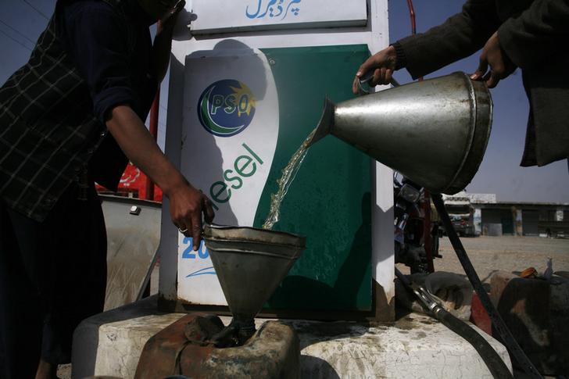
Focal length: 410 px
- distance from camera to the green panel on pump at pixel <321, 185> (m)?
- 1.387 m
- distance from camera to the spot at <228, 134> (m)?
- 1.466 m
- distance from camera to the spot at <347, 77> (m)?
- 1.412 m
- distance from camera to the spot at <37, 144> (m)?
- 1.135 m
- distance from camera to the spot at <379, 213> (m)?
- 1.387 m
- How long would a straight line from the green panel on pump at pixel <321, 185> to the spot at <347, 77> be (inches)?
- 14.9 in
